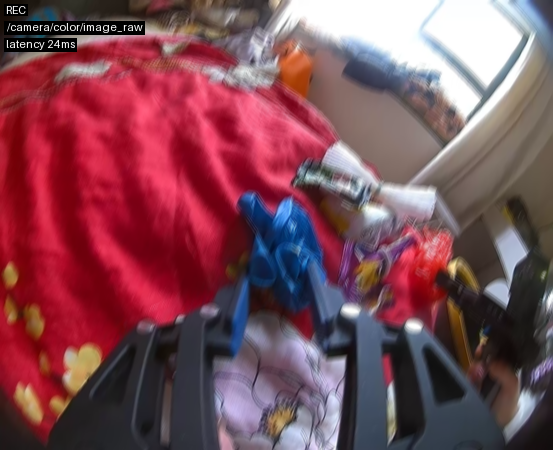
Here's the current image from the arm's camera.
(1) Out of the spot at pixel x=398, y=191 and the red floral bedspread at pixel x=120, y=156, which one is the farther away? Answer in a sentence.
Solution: The spot at pixel x=398, y=191 is farther.
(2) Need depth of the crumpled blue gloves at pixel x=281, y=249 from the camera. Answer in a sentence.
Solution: The camera is 11.0 centimeters from the crumpled blue gloves at pixel x=281, y=249.
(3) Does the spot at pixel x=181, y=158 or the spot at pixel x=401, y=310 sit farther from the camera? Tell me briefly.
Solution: The spot at pixel x=401, y=310.
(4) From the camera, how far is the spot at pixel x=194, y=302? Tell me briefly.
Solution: About 9.8 centimeters from the camera.
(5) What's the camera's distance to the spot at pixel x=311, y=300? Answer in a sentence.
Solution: I'd estimate 9.1 centimeters.
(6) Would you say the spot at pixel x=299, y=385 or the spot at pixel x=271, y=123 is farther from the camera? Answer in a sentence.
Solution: The spot at pixel x=271, y=123 is further.
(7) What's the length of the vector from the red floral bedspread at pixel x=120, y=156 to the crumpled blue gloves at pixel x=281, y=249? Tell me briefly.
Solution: Straight line: 12.5 centimeters.
